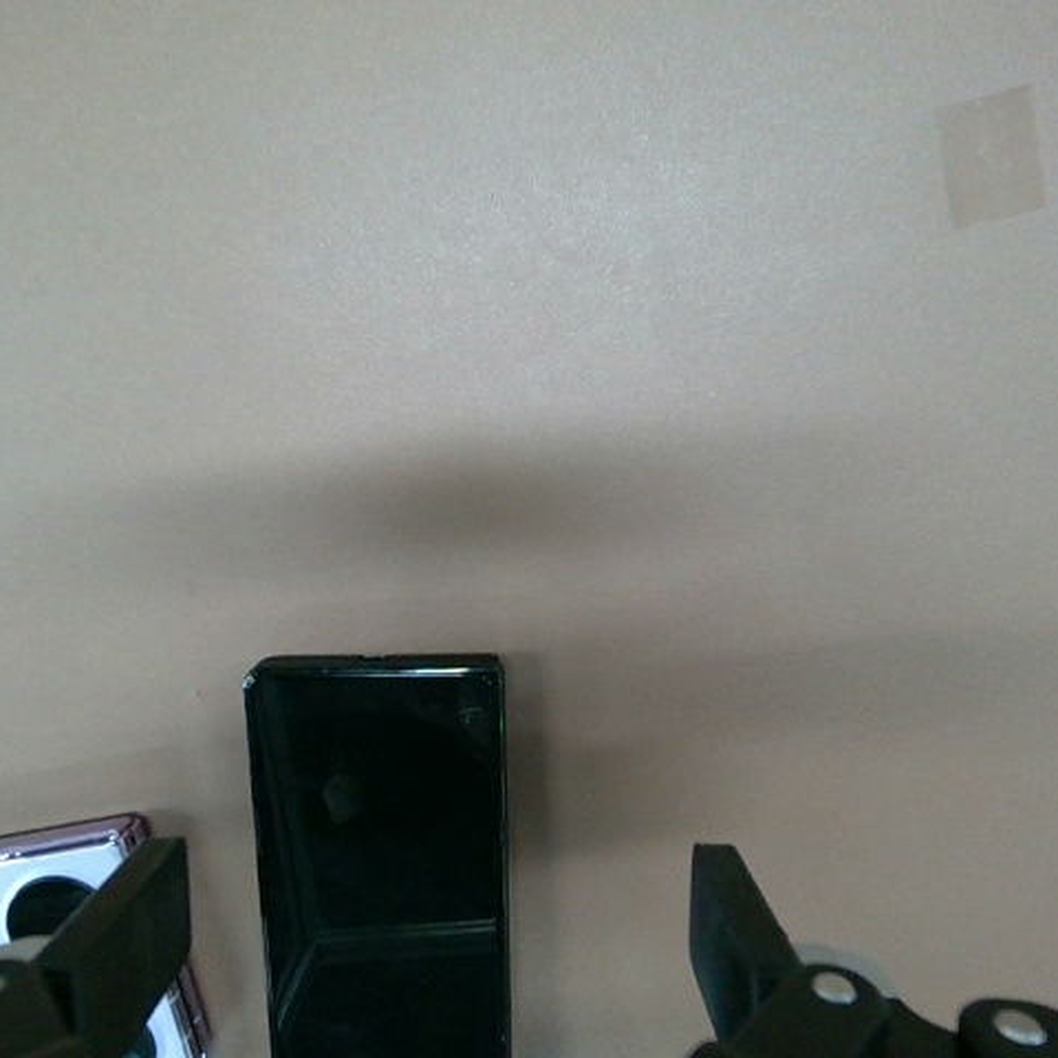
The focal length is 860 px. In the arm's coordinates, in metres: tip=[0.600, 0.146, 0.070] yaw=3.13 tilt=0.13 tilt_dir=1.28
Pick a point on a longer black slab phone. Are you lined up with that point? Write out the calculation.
Longer black slab phone: pixel (373, 750)
Where the gripper would land: (466, 717)
Error right in the image ~ -0.026 m
Error up in the image ~ -0.009 m
Image right, in the arm's axes = (cos(yaw), sin(yaw)) = (cos(3.13), sin(3.13)) = (-1.000, 0.012)
Image up, in the arm's axes = (-sin(yaw), cos(yaw)) = (-0.012, -1.000)
Move = error right * image right + error up * image up = -0.026 * (-1.000, 0.012) + (-0.009) * (-0.012, -1.000) = (0.026, 0.009) m
Goal = tip + move = (0.600, 0.146) + (0.026, 0.009) = (0.626, 0.155) m
Distance to move = sqrt(0.026**2 + 0.009**2) = 0.028 m
Lined up (within 0.02 m)? 0.028 >= 0.02, so no
